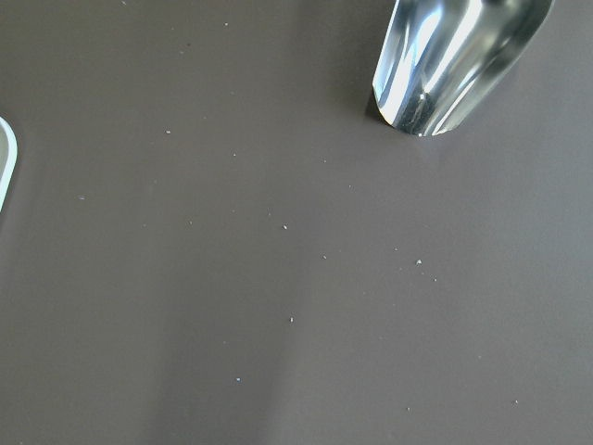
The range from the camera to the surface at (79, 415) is 329 mm.
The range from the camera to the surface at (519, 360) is 311 mm.
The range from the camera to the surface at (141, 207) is 334 mm.
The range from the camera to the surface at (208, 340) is 326 mm.
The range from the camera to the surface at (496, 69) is 304 mm.
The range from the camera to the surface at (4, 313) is 336 mm.
